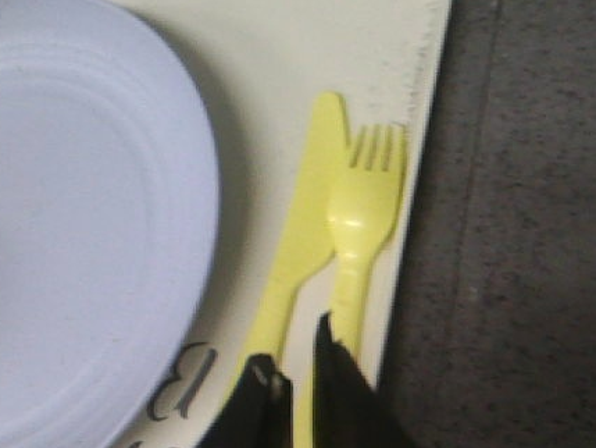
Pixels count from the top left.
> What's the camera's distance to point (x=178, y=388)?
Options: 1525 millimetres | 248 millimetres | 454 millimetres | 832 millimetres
248 millimetres
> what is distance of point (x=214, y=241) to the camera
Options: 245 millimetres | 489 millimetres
245 millimetres
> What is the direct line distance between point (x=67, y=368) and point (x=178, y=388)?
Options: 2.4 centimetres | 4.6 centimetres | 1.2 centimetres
4.6 centimetres
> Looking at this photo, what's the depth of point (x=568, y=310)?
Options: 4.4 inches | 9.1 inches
9.1 inches
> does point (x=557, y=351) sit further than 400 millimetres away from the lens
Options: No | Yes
No
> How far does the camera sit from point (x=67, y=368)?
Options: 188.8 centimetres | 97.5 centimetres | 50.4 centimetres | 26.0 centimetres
26.0 centimetres
